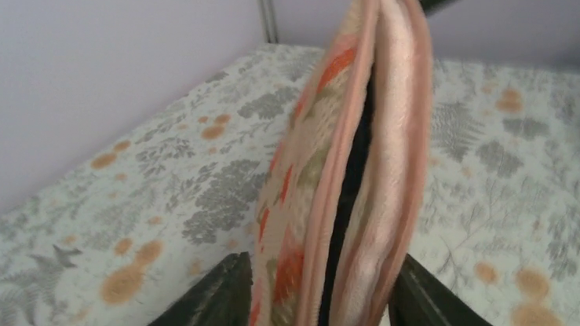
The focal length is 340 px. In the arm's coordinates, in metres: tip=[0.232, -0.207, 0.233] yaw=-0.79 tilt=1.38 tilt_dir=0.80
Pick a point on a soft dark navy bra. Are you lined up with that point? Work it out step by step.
Soft dark navy bra: pixel (354, 167)
Spot straight below the gripper: (318, 272)
Offset right in the image ≈ 0.013 m
Offset up in the image ≈ 0.021 m
Image right, in the arm's axes = (cos(yaw), sin(yaw)) = (cos(-0.79), sin(-0.79)) = (0.704, -0.710)
Image up, in the arm's axes = (-sin(yaw), cos(yaw)) = (0.710, 0.704)
Move = offset right * image right + offset up * image up = 0.013 * (0.704, -0.710) + 0.021 * (0.710, 0.704) = (0.024, 0.006) m
New position = tip + move = (0.232, -0.207) + (0.024, 0.006) = (0.256, -0.201) m
Length of the move = sqrt(0.024^2 + 0.006^2) = 0.025 m
Lined up (within 0.02 m)? 0.025 >= 0.02, so no
